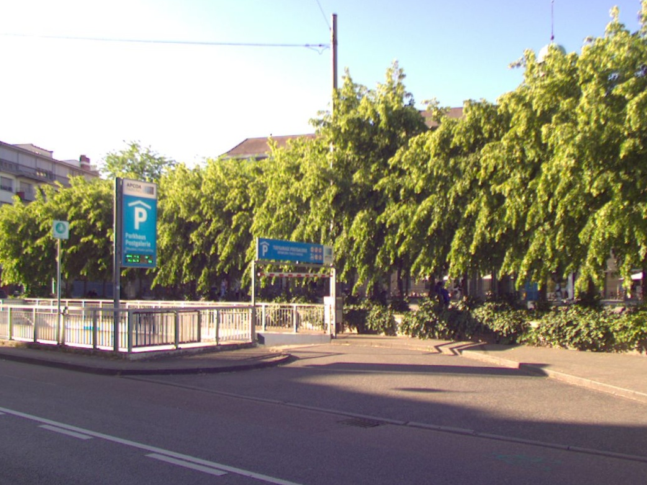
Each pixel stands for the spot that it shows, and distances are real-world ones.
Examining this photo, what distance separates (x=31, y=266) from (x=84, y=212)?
475 cm

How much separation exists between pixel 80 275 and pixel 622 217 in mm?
25933

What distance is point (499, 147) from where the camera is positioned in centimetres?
1633

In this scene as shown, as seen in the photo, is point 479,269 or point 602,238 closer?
point 602,238

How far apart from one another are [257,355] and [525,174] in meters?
7.87

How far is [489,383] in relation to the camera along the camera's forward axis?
10.7m

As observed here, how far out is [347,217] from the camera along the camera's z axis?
65.3 ft

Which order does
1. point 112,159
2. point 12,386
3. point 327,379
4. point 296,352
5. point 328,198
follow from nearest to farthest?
point 12,386 → point 327,379 → point 296,352 → point 328,198 → point 112,159

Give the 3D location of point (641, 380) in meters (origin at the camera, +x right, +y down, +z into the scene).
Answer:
(5.20, 2.22, 10.52)

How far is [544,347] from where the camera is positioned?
51.9 feet

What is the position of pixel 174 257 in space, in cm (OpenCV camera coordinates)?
(-693, 68, 2823)

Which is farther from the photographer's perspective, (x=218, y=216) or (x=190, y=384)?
(x=218, y=216)

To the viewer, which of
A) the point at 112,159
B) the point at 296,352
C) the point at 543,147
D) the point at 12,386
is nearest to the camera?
the point at 12,386

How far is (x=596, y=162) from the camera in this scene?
14318 millimetres

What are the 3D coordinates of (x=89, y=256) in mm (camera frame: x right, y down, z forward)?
(-12632, 713, 32492)

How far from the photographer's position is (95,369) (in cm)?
1199

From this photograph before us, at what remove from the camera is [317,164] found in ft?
68.4

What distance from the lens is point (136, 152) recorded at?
171 feet

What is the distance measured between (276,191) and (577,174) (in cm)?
1234

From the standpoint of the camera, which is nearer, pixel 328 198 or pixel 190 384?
pixel 190 384

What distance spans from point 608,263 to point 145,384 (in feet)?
34.7

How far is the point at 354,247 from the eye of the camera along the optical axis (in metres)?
19.1

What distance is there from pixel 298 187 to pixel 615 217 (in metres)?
9.64
